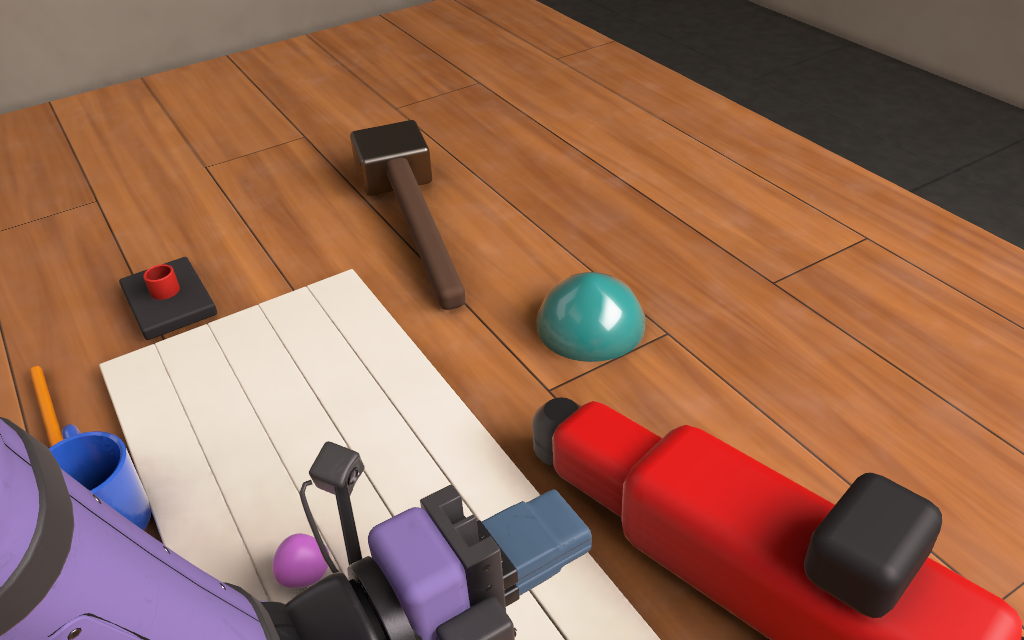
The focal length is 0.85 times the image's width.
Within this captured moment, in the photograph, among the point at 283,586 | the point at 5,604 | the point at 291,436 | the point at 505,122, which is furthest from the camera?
the point at 505,122

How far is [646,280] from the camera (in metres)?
0.862

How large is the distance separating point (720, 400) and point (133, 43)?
316.7cm

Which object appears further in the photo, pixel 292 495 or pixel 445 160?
pixel 445 160

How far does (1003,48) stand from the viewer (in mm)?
2781

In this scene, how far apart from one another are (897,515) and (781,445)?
0.668ft

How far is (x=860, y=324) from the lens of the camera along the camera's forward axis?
0.796 metres

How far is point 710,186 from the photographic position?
38.95 inches

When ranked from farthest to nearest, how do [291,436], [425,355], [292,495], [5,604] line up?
[425,355] → [291,436] → [292,495] → [5,604]

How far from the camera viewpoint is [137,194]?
1040mm

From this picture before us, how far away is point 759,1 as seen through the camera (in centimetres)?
358.2

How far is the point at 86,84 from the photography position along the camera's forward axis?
3242 millimetres

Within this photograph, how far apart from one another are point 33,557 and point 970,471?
640 mm

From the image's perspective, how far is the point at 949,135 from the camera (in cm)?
269.5

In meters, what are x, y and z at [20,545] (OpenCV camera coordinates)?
(-0.127, 0.058, 0.227)

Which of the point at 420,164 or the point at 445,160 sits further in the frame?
the point at 445,160

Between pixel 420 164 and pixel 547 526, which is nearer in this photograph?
pixel 547 526

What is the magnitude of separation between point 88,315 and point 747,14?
3222 millimetres

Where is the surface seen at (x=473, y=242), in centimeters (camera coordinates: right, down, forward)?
(-4.1, -8.2, 92.8)

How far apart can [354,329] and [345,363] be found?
0.152 ft

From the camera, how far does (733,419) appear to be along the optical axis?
71.4 cm

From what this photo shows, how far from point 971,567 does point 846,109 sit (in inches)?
99.89

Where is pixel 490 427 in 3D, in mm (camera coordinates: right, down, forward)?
(-18, 88, 721)
